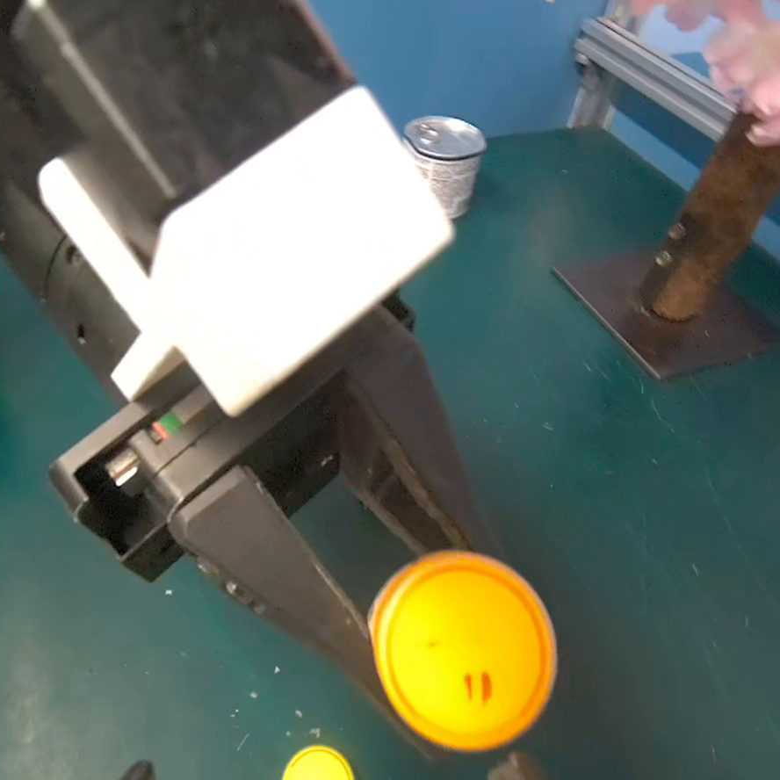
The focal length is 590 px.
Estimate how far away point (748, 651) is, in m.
0.327
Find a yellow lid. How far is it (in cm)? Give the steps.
Position in the image: (459, 621)
Edges: (381, 677), (550, 623)
Span in the image = √((550 - 381)² + (677 - 623)²) = 177 px
True span ≈ 3.5 cm
Distance from the camera = focal length × true span / span in the image = 590 × 3.5 / 177 = 11.7 cm
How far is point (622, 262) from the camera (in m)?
0.551
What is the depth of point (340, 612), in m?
0.138
